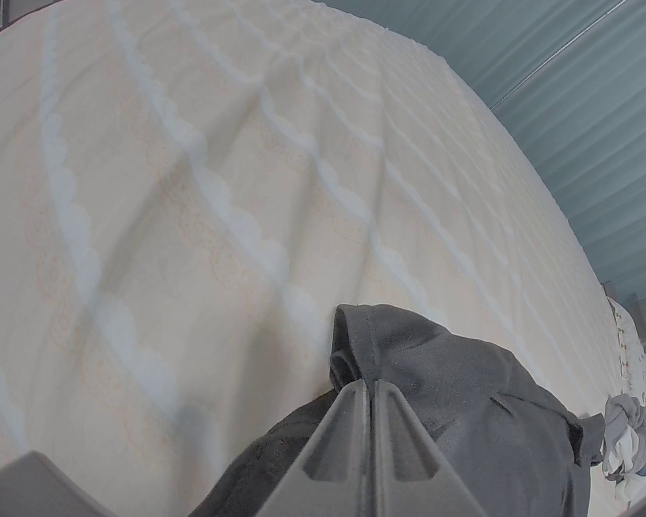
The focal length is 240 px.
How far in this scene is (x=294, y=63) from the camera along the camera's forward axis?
0.219 meters

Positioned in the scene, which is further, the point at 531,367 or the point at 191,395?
the point at 531,367

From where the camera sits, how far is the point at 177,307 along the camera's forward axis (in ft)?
0.339

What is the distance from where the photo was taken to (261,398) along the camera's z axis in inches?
3.92

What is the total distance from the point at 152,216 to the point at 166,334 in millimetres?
58

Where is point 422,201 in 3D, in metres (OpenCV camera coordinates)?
(0.091, -0.054, 0.209)

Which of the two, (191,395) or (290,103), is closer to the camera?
(191,395)

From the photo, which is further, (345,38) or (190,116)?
(345,38)

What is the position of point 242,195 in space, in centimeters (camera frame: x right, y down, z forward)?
(-4.7, -3.6, 13.8)

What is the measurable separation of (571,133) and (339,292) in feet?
4.982

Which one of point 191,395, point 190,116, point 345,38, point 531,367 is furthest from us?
point 345,38

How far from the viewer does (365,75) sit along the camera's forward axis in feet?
0.935

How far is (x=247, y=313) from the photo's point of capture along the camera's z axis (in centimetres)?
11.4

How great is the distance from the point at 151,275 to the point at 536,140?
1569 mm

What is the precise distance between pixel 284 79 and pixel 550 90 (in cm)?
142.8

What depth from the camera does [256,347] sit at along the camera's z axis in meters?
0.108

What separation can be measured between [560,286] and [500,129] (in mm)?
707

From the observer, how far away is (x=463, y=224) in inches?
8.92

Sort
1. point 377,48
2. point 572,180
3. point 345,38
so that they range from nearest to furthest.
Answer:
1. point 345,38
2. point 377,48
3. point 572,180

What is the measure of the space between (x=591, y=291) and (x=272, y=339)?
1027 mm

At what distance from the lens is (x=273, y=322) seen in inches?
4.56

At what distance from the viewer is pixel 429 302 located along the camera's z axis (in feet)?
0.528

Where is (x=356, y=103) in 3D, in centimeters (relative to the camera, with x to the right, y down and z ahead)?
(3.1, -17.0, 23.6)
